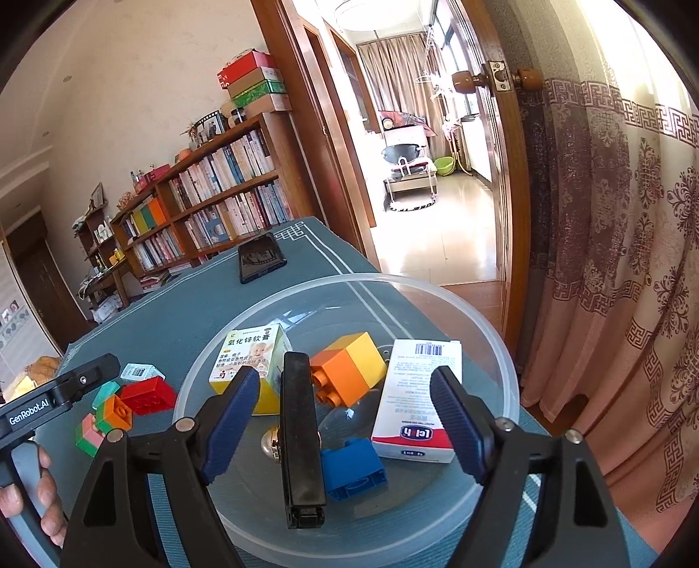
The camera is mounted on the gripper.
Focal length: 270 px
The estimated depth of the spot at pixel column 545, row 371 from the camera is 22.2 in.
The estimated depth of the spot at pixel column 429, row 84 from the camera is 127.0 in.
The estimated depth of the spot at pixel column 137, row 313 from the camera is 17.3 in.
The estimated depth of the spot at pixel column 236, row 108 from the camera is 34.3 in.
